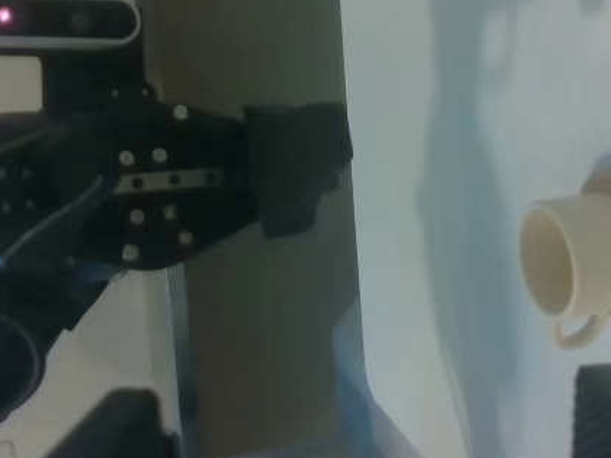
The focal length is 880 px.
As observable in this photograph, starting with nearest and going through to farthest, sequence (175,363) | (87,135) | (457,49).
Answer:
(87,135) < (457,49) < (175,363)

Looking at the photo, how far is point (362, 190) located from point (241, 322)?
58.5 cm

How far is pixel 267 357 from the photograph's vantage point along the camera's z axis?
1385 mm

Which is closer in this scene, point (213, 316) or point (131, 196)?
point (131, 196)

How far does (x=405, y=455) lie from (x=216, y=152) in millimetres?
859

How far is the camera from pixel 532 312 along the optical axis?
0.527 metres

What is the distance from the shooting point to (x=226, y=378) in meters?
1.373

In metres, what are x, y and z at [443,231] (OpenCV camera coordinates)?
(0.101, 0.002, 0.646)

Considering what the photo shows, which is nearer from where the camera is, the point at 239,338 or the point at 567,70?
the point at 567,70

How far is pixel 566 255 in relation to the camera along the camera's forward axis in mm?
426

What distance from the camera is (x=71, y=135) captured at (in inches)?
12.77

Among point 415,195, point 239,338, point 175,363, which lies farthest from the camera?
point 239,338

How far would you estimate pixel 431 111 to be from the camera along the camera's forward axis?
0.640 meters

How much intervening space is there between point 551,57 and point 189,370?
865 millimetres

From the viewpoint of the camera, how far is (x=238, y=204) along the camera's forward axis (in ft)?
1.169

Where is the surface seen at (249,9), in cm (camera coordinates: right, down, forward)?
(-7.8, -30.6, 122.0)

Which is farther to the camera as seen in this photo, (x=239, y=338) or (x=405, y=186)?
(x=239, y=338)

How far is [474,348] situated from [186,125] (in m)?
0.342

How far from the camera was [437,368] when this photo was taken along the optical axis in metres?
0.687

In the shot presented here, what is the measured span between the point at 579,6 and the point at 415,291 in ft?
1.068

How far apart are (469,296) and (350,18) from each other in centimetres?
30.8

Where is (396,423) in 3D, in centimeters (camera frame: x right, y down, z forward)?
(8.2, 17.4, 80.0)

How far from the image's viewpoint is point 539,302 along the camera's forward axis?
431 millimetres
